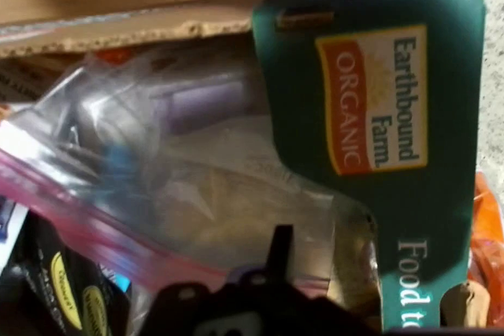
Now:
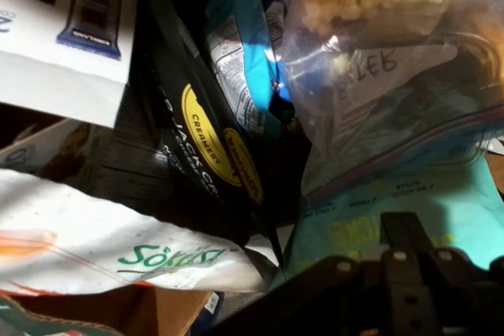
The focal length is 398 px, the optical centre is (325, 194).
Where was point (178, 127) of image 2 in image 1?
[44, 271]
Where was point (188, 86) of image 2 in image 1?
[59, 252]
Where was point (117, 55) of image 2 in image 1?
[4, 238]
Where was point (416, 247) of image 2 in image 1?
on the gripper
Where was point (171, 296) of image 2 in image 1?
out of view
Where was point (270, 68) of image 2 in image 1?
hidden
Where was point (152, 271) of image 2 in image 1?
out of view
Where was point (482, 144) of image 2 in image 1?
hidden
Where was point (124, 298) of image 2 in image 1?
out of view
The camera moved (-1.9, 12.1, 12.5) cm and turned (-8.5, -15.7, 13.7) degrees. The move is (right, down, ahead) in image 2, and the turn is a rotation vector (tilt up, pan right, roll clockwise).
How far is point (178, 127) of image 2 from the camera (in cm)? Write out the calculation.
Match in image 1: (44, 271)
Lens distortion: small
With the camera's turn undone = (44, 271) rotated by (8.5, 15.7, -13.7) degrees = (203, 248)
Parallax in y = 248 - 127 = 121 px
Pixels from centre = 248 - 194 = 54 px
Depth = (focal length * move down - pixels from centre * move ahead) / parallax = (398 * 12.1 - 54 * 12.5) / 121 = (4815.8 - 675) / 121 = 4140.8 / 121 = 34.2 cm
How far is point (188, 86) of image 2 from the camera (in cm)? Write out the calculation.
Match in image 1: (59, 252)
Lens distortion: small
With the camera's turn undone = (59, 252) rotated by (8.5, 15.7, -13.7) degrees = (209, 230)
Parallax in y = 230 - 86 = 144 px
Pixels from centre = 230 - 194 = 36 px
Depth = (focal length * move down - pixels from centre * move ahead) / parallax = (398 * 12.1 - 36 * 12.5) / 144 = (4815.8 - 450) / 144 = 4365.8 / 144 = 30.3 cm
